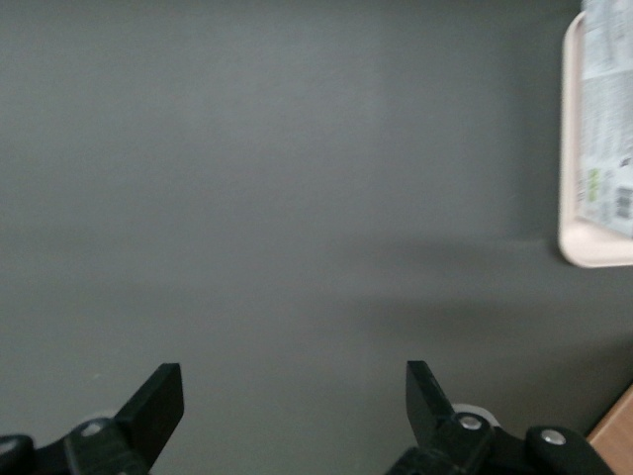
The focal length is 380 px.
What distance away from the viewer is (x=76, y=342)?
0.544m

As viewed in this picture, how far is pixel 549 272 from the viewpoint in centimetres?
43.5

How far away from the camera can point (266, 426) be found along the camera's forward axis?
531 millimetres

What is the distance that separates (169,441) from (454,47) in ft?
2.082

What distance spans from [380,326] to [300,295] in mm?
107

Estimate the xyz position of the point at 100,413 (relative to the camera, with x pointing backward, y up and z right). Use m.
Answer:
(-0.566, -0.253, -0.325)

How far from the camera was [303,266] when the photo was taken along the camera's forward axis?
472 millimetres

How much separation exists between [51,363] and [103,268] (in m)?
0.181

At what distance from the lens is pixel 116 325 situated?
20.79 inches

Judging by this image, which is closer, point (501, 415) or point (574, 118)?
point (574, 118)

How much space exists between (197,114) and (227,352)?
30.6 cm

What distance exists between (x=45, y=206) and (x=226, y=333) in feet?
0.962

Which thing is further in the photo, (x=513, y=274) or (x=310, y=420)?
(x=310, y=420)

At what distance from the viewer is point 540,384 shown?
46.5 centimetres

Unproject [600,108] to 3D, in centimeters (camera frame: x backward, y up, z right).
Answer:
(-37.3, 13.1, 27.5)

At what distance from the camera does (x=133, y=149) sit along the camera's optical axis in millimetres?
469

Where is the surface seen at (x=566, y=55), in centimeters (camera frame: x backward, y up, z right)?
(-38.5, 18.8, 24.9)

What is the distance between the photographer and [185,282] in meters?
0.499

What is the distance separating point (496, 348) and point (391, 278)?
154 millimetres

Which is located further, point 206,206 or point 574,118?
point 206,206

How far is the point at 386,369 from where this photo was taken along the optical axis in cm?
48.8
